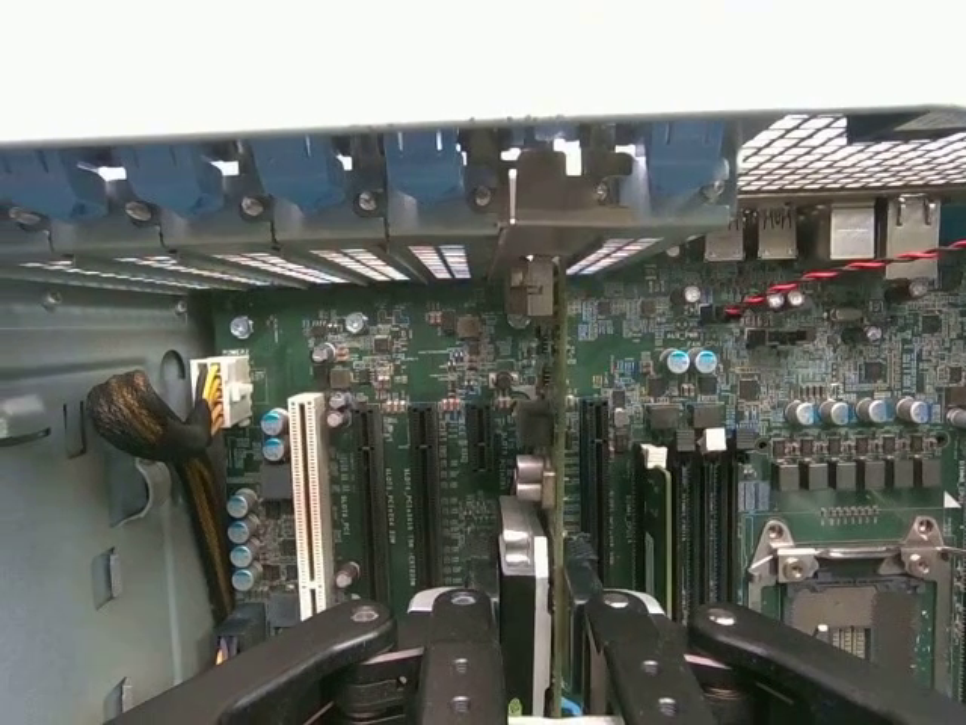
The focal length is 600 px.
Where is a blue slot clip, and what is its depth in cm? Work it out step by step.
Position in the image: (424, 160)
Edges: (388, 167), (464, 167)
Size in the image = 464 - 388 = 76 px
Physical size ≈ 1.2 cm
Depth = focal length × physical size / size in the image = 600 × 1.2 / 76 = 9.5 cm
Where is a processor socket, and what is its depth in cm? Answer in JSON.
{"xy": [855, 591], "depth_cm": 22.0}
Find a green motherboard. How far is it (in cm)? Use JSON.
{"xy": [438, 348], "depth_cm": 21.7}
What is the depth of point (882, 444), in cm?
21.7
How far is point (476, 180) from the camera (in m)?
0.104
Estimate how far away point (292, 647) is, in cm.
9.0
